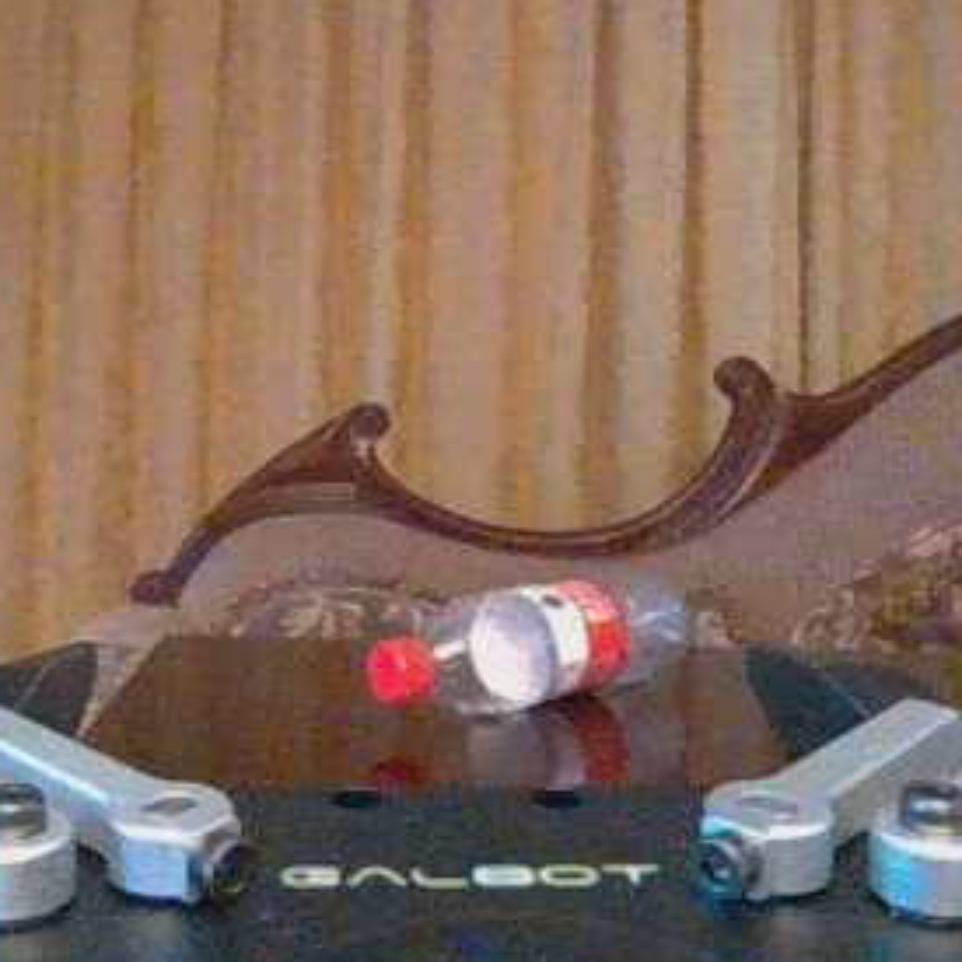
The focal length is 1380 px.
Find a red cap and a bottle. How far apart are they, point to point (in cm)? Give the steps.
Red cap: at (400, 666), depth: about 67.7 cm
Bottle: at (501, 648), depth: about 73.0 cm
Gap in the image plane: about 5.5 cm
Depth gap = 73.0 - 67.7 = 5.3 cm
Total distance = sqrt(gap in the image plane^2 + depth gap^2) = sqrt(5.5^2 + 5.3^2) = 7.6 cm
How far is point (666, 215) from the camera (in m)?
2.533
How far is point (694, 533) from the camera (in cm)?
204.1
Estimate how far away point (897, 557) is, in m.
1.838
